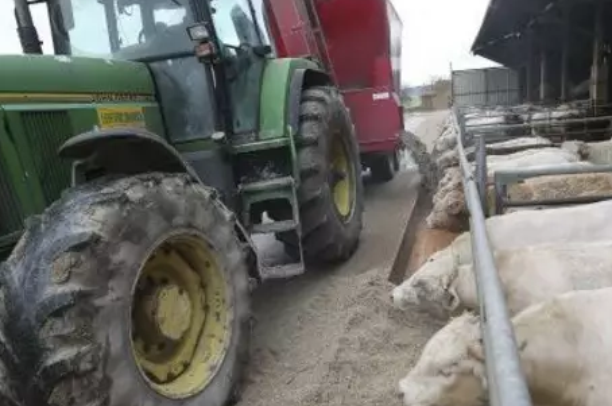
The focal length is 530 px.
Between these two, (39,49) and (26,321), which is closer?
(26,321)

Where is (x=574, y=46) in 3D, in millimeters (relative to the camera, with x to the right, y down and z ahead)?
(5137, -2976, 9850)

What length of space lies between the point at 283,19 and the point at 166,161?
3703 mm

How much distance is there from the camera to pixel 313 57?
20.2ft

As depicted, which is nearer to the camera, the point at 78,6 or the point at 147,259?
the point at 147,259

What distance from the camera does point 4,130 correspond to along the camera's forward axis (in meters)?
2.56

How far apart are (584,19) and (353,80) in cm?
540

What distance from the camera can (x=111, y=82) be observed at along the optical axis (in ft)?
10.5

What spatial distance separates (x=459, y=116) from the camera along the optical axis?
7572 millimetres

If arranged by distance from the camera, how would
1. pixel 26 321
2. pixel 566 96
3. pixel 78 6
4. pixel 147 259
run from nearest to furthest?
pixel 26 321
pixel 147 259
pixel 78 6
pixel 566 96

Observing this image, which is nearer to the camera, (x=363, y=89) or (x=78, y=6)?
(x=78, y=6)

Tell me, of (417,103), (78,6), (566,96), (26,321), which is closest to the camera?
(26,321)

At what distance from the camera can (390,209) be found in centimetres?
656

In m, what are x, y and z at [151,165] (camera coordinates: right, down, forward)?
(-0.84, -0.20, 2.98)

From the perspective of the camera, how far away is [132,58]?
3603mm

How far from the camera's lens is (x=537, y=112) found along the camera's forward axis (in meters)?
9.96

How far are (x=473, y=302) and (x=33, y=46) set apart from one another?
342 cm

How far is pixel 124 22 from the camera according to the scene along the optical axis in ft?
11.9

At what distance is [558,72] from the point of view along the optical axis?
16560 millimetres

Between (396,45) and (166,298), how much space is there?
8032 mm

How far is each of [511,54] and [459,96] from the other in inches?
261

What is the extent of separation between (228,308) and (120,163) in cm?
94

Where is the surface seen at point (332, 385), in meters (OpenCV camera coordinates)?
(0.14, 0.96, 2.74)
